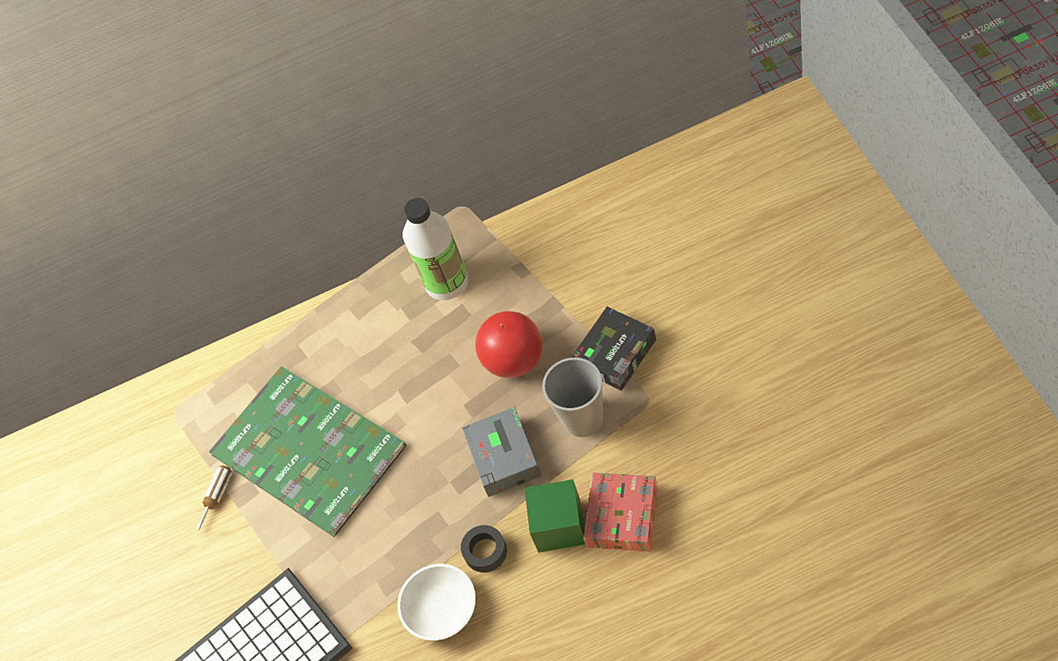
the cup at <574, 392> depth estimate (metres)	1.77
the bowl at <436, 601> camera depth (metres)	1.69
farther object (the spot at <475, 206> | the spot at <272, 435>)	spot at <475, 206>
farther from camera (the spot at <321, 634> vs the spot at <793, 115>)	spot at <793, 115>
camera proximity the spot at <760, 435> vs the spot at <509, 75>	spot at <760, 435>
